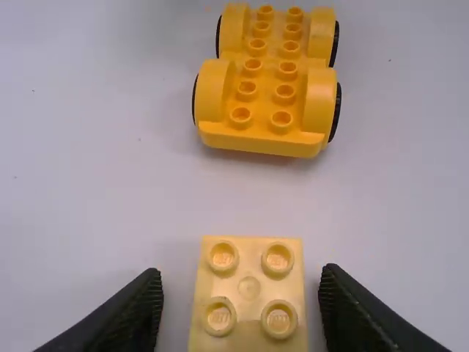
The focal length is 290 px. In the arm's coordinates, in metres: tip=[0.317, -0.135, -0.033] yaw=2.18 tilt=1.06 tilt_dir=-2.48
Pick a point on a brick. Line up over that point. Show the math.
Brick: at (249, 292)
Spot straight below the gripper: (242, 282)
Offset right in the image ~ 0.002 m
Offset up in the image ~ -0.005 m
Image right, in the arm's axes = (cos(yaw), sin(yaw)) = (cos(2.18), sin(2.18)) = (-0.572, 0.820)
Image up, in the arm's axes = (-sin(yaw), cos(yaw)) = (-0.820, -0.572)
Move = offset right * image right + offset up * image up = 0.002 * (-0.572, 0.820) + (-0.005) * (-0.820, -0.572) = (0.003, 0.004) m
Goal = tip + move = (0.317, -0.135) + (0.003, 0.004) = (0.320, -0.131) m
Distance to move = sqrt(0.003**2 + 0.004**2) = 0.005 m
Lined up to begin with (within 0.02 m)? 0.005 < 0.02, so yes
